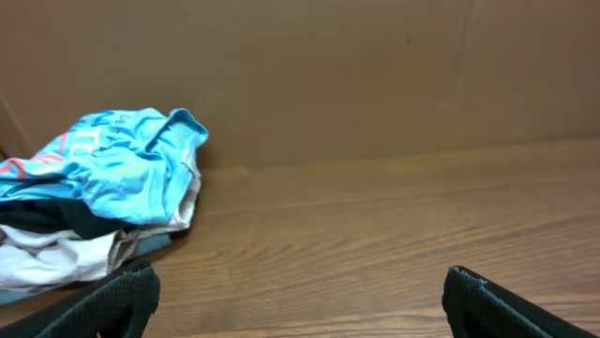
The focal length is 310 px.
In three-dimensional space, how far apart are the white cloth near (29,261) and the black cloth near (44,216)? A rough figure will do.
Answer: 57 millimeters
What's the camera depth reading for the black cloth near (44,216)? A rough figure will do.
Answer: 358 millimeters
